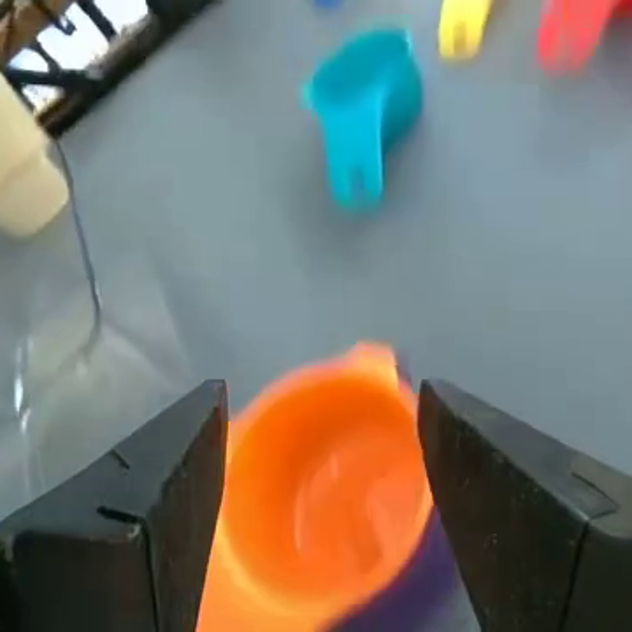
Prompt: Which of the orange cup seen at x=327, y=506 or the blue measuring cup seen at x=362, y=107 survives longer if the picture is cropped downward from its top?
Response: the orange cup

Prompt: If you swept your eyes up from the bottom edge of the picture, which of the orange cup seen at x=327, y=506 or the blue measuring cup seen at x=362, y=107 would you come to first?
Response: the orange cup

